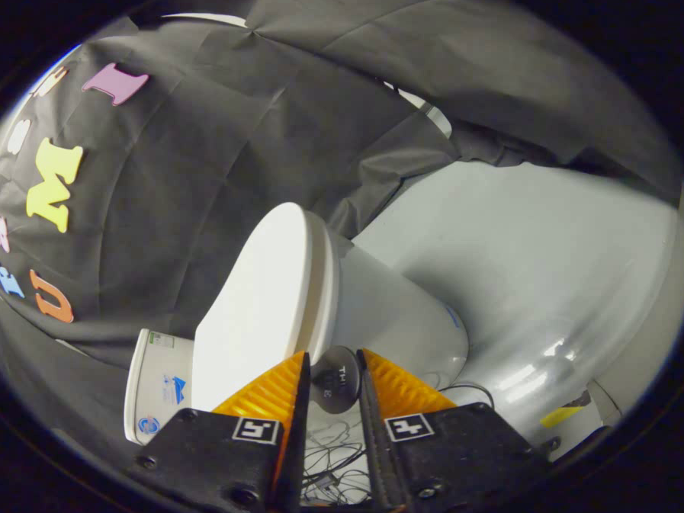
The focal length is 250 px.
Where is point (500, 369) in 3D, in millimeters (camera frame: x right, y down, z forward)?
(285, 229, 323)

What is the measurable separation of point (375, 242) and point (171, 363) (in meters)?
0.782

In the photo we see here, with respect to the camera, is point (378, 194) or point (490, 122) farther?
point (378, 194)

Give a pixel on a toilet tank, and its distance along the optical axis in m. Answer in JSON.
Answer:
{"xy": [158, 383], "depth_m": 0.353}

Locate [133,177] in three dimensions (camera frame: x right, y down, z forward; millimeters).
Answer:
(-748, -332, 594)

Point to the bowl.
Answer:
(395, 314)

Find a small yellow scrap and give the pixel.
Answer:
[559, 415]

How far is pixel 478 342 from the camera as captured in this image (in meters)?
0.400

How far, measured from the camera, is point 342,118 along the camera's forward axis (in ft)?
2.324

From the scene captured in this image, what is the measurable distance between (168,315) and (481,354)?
4.156 feet

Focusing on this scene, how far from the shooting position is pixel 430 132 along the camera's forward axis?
0.710 meters

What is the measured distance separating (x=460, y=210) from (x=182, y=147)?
94.1 centimetres

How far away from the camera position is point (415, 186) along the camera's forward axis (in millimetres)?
865

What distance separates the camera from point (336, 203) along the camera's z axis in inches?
40.25

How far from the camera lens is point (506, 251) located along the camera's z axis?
1.508 feet

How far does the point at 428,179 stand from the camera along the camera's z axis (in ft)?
2.690

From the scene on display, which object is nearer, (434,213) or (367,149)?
(434,213)

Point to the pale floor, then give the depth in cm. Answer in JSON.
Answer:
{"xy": [525, 268], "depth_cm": 39.8}

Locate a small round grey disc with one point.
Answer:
(335, 386)

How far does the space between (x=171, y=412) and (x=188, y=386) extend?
9.8cm

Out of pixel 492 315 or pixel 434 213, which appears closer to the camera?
pixel 492 315

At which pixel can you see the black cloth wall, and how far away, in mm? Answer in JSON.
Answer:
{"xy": [204, 154], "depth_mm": 700}

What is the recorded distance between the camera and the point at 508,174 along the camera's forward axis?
0.533 m
